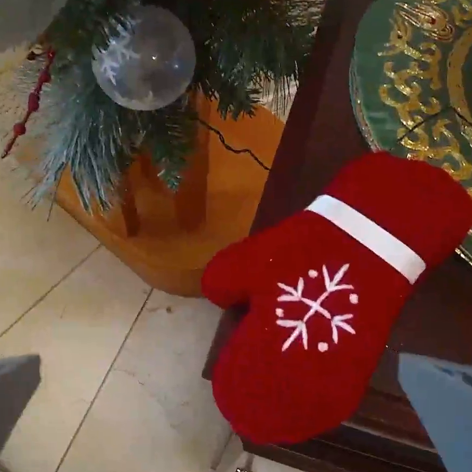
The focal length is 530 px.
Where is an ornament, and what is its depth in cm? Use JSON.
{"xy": [145, 67], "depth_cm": 37.4}
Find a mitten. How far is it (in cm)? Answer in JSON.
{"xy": [323, 279], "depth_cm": 19.5}
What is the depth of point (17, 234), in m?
0.993
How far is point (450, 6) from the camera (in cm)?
30.3
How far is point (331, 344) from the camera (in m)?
0.182
